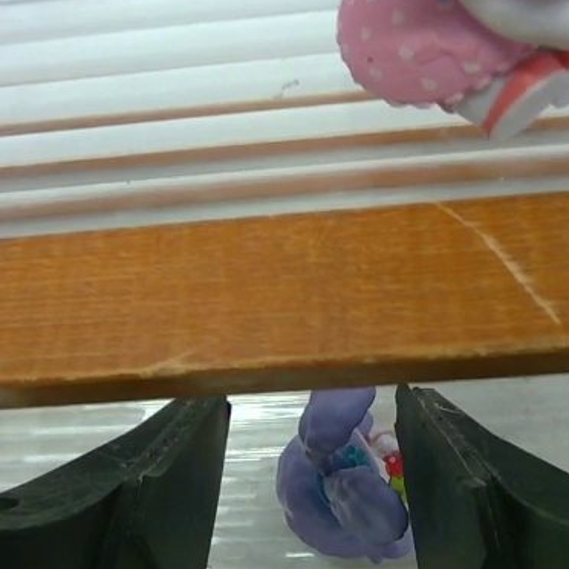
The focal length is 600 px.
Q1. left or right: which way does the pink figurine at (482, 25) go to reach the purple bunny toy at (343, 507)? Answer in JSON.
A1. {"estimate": "left"}

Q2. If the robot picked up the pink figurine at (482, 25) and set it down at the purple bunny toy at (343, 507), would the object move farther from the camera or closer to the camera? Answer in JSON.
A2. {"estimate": "farther"}

